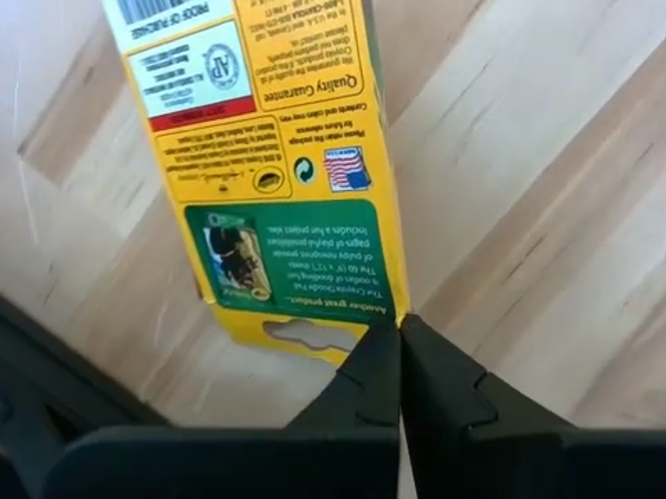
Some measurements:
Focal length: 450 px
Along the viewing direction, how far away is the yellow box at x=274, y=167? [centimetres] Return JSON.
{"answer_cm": 10.7}
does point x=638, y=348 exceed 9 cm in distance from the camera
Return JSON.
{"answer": true}
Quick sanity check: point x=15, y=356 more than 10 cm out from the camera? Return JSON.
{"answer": true}
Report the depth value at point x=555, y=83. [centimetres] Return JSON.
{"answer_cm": 12.7}
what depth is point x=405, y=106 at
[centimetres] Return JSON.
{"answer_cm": 13.3}
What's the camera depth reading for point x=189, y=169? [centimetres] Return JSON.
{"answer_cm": 12.0}
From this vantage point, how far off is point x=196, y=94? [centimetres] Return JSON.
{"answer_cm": 11.0}
